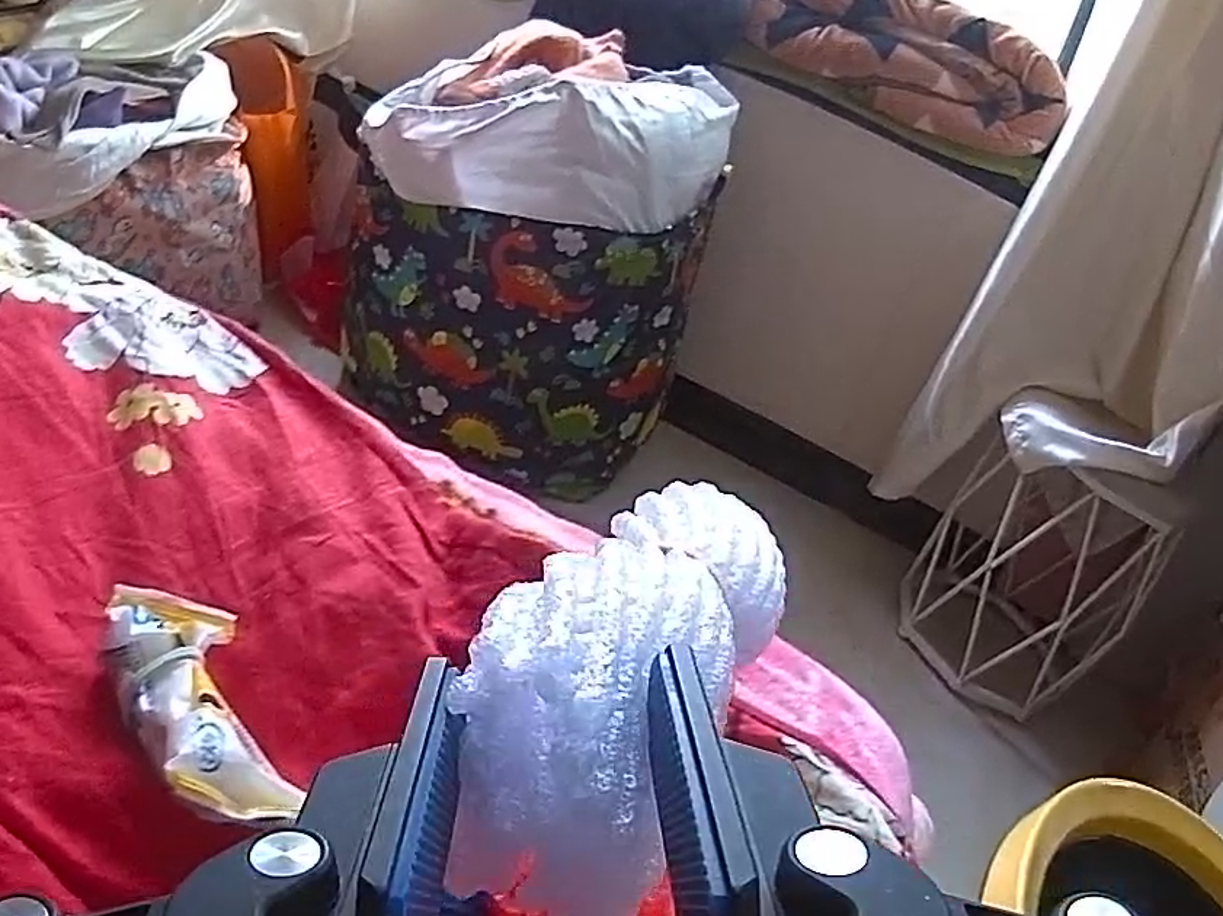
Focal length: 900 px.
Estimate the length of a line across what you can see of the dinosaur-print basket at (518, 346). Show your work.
Physical span ≈ 50.9 cm
Opposite edges: (343, 322), (678, 341)
Span in the image = √((678 − 343)² + (341 − 322)²) = 336 px
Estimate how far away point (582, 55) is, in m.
1.127
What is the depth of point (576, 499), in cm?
137.3
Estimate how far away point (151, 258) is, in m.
1.219
